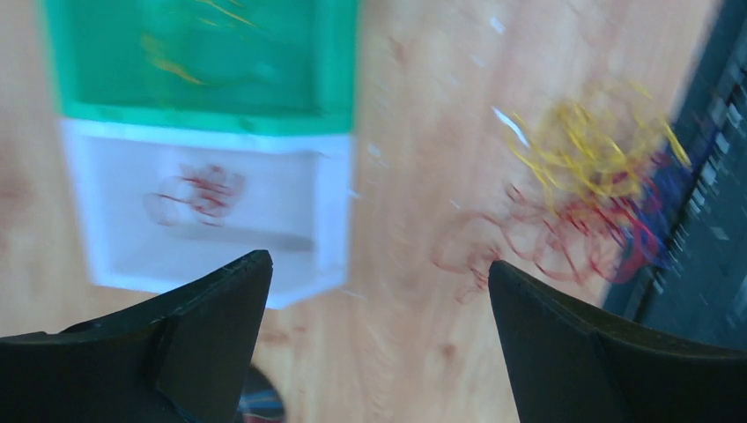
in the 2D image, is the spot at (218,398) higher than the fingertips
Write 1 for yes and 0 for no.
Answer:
0
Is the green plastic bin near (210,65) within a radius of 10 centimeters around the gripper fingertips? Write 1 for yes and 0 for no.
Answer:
0
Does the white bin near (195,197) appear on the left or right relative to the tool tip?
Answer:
left
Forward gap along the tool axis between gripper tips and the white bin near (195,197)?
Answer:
about 0.14 meters
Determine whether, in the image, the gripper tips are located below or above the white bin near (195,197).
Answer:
below
